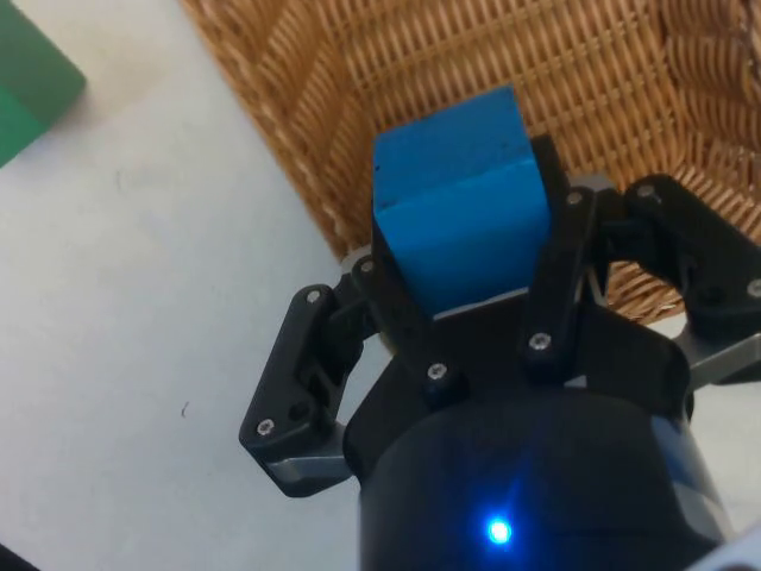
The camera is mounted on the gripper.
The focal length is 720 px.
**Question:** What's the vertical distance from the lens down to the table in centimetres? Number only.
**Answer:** 31.6

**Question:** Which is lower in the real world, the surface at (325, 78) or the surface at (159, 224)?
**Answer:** surface at (159, 224)

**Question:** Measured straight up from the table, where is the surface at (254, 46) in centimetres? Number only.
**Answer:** 5.7

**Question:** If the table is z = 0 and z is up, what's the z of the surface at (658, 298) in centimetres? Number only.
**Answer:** 5.7

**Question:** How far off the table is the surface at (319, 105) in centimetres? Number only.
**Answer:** 3.9

